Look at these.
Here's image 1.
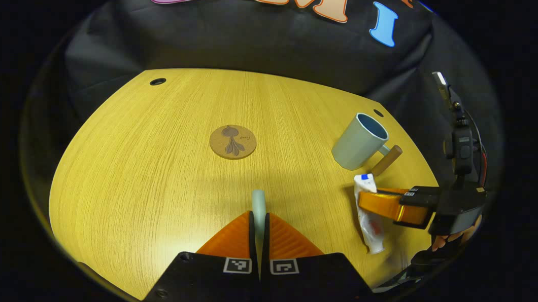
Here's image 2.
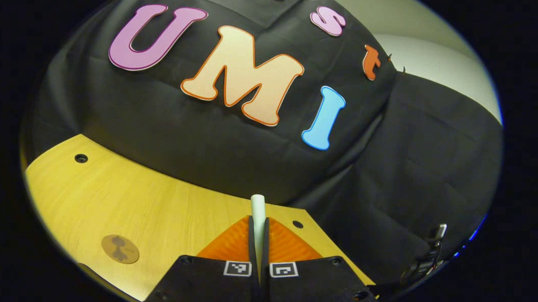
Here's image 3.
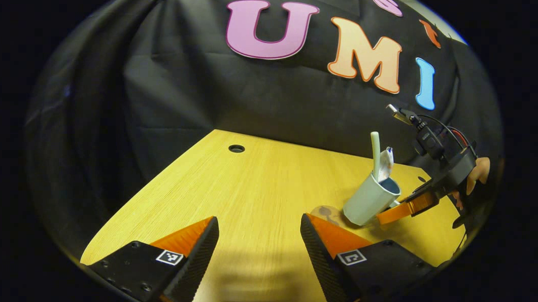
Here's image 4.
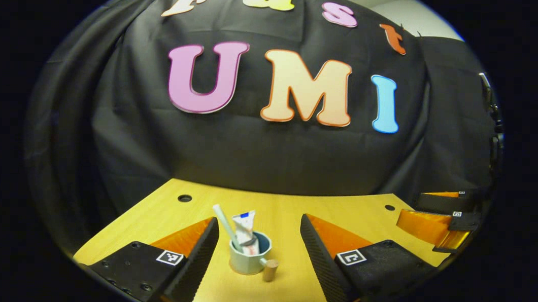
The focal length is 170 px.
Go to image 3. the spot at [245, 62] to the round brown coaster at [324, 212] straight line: 52.9 cm
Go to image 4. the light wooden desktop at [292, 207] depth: 53.1 cm
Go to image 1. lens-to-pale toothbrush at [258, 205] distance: 14.4 cm
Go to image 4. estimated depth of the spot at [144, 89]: 44.3 cm
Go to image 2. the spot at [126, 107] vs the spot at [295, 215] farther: the spot at [295, 215]
